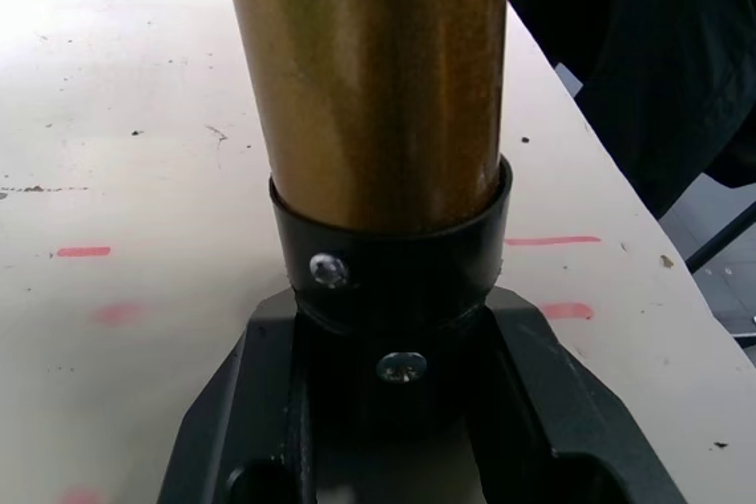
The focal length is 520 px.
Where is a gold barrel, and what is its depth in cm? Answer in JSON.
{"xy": [400, 126], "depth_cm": 5.4}
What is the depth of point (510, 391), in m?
0.064
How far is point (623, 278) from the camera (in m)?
0.114
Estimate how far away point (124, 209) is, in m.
0.122
